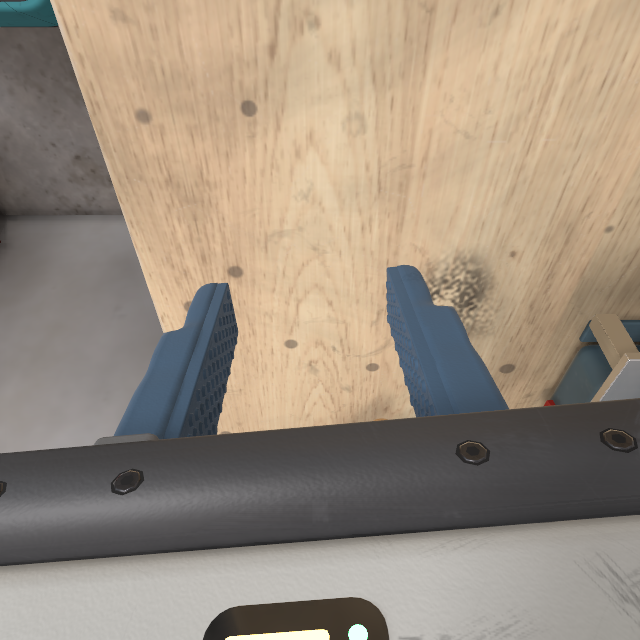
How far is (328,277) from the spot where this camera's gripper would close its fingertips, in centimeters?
19.9

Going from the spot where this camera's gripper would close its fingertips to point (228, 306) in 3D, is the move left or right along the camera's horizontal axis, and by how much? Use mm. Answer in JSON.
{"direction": "left", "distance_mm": 25}

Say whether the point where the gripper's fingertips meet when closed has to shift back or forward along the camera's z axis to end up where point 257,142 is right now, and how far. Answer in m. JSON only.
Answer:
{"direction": "forward", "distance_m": 0.122}

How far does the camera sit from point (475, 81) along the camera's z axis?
10.30 inches

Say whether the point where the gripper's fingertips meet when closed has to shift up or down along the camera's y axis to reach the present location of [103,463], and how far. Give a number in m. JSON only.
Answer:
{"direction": "down", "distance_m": 0.029}

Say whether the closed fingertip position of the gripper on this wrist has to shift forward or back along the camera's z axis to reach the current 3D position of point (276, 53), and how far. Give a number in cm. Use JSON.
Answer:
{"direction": "forward", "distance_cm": 8.8}

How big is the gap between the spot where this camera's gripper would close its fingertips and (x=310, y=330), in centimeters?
24.0

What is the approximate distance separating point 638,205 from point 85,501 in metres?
0.361

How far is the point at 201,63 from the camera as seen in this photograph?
0.255 meters

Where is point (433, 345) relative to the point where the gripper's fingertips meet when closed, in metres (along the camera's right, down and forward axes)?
(0.030, 0.013, -0.048)

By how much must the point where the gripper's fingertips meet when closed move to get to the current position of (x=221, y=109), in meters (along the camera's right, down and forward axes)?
(-0.052, -0.111, 0.108)

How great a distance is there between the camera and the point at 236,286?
367 mm

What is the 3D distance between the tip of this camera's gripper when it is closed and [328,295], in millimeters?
211

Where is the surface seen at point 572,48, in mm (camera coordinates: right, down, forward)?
(130, -140, 250)

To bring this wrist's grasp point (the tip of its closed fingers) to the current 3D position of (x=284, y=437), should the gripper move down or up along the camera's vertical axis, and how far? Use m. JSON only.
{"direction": "down", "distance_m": 0.025}

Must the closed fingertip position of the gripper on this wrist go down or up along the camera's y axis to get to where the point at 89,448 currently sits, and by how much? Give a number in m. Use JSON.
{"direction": "down", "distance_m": 0.027}

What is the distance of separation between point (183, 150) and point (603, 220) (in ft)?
0.906

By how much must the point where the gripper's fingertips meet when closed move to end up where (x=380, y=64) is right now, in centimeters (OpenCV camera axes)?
(3.5, -12.8, 9.2)

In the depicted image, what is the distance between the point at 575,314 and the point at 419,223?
164mm

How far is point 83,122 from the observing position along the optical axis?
46.69 inches
